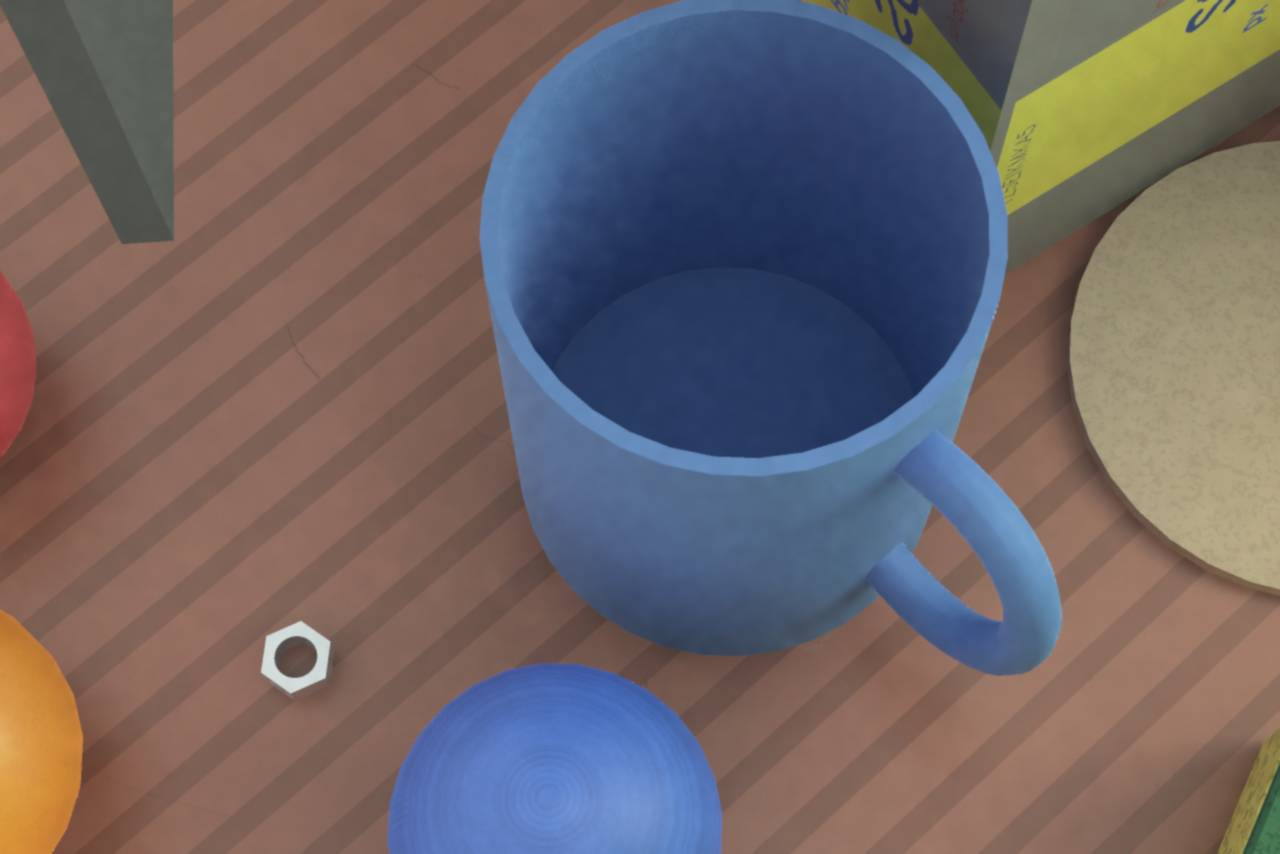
<question>Check the photo: how much farther is the mug seen at (755, 319) than the spot at (769, 43)?</question>
<answer>8.7 cm</answer>
<question>Find the depth of the spot at (639, 418).</question>
<answer>50.1 cm</answer>
<question>Figure out whether the nut seen at (290, 640) or the spot at (942, 139) is nearer the camera.</question>
<answer>The spot at (942, 139)</answer>
<question>Is it more than 90 cm from the camera to the spot at (1017, 90)?</question>
<answer>No</answer>
